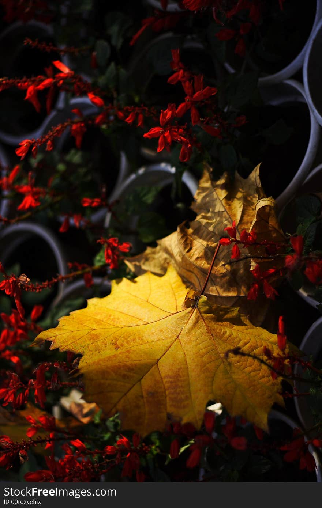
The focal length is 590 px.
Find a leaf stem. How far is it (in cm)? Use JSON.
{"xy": [208, 273], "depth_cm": 45.0}
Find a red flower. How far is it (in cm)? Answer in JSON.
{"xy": [171, 133], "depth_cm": 44.2}
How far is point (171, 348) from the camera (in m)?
0.423
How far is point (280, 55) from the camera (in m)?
0.527
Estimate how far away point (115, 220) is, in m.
0.633
